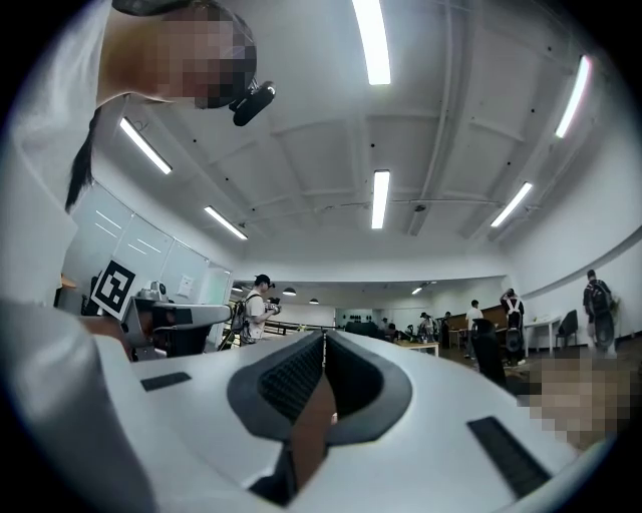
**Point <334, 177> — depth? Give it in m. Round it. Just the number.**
2.8

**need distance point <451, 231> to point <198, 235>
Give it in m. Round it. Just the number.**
6.9

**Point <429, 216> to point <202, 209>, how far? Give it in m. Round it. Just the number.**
5.9

